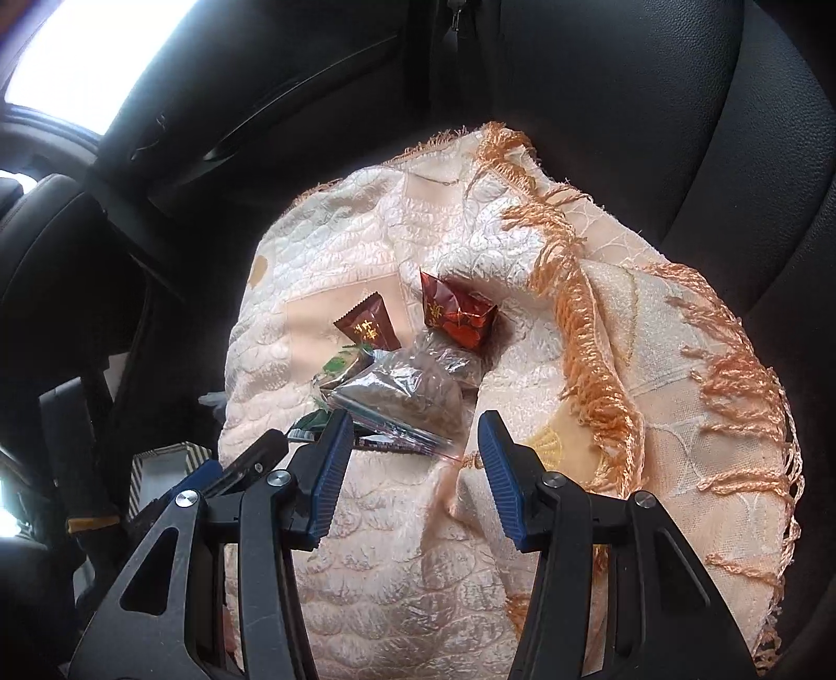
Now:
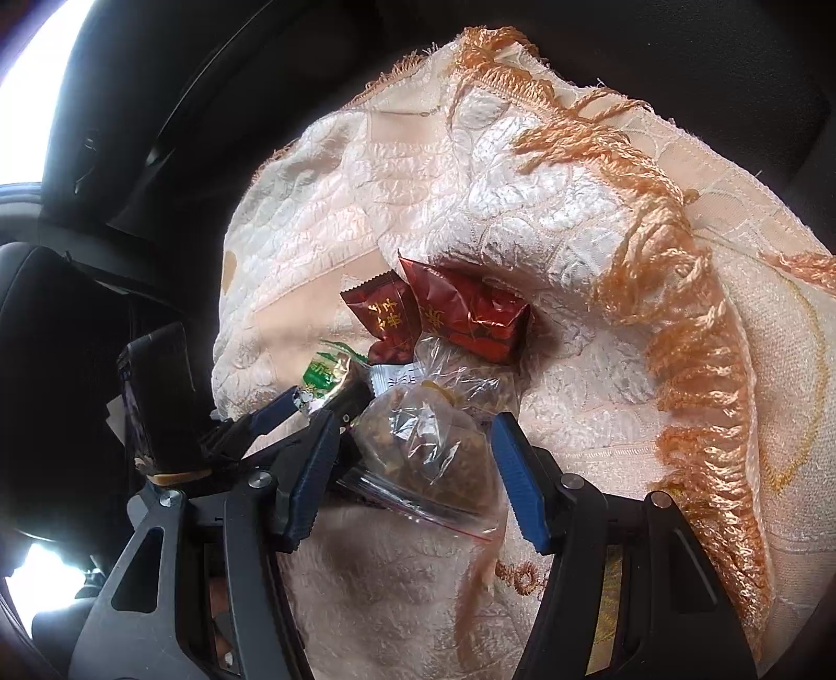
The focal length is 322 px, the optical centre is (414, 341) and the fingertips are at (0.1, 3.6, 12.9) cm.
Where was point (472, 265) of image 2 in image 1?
[464, 281]
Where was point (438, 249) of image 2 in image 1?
[445, 268]
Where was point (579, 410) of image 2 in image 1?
[521, 371]
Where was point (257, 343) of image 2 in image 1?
[282, 326]
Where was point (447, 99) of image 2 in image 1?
[467, 177]
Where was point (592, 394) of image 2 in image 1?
[529, 360]
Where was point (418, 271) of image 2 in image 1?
[431, 281]
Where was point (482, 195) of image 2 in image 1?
[478, 238]
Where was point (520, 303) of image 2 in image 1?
[490, 306]
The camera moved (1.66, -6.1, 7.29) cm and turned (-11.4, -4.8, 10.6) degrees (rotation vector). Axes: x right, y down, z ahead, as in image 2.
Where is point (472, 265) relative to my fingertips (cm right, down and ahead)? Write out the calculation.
Same point in image 1: (464, 281)
Lens distortion: small
With the camera's turn undone = (464, 281) rotated by (11.4, 4.8, -10.6) degrees = (477, 198)
Parallax in y = 198 - 265 = -67 px
Pixels from centre = 198 - 341 = -143 px
Depth = (focal length · move down - pixels from centre · move ahead) / parallax = (322 · (-6.1) - (-143) · 7.29) / (-67) = (-1964.2 - (-1042.47)) / (-67) = -921.73 / (-67) = 13.8 cm
Right of the camera = (x - centre x) · depth / focal length = (472 - 414) · 13.8 / 322 = 2.5 cm
Down from the camera = (y - centre y) · depth / focal length = (265 - 341) · 13.8 / 322 = -3.3 cm
From the fingertips = (right, down, depth) - fingertips = (2.5, -3.3, 13.8) - (0.1, 3.6, 12.9) = (2.4, -6.9, 0.9) cm
Between the fingers? no
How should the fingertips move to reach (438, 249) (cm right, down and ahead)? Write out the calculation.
Same point in image 1: (445, 268)
Lens distortion: small
With the camera's turn undone = (445, 268) rotated by (11.4, 4.8, -10.6) degrees = (454, 188)
Parallax in y = 188 - 249 = -61 px
Pixels from centre = 188 - 341 = -153 px
Depth = (focal length · move down - pixels from centre · move ahead) / parallax = (322 · (-6.1) - (-153) · 7.29) / (-61) = (-1964.2 - (-1115.37)) / (-61) = -848.83 / (-61) = 13.9 cm
Right of the camera ≈ 1.1 cm
Down from the camera ≈ -4.1 cm
From the fingertips = (right, down, depth) - fingertips = (1.1, -4.1, 13.9) - (0.1, 3.6, 12.9) = (1.0, -7.7, 1.0) cm
Between the fingers? no
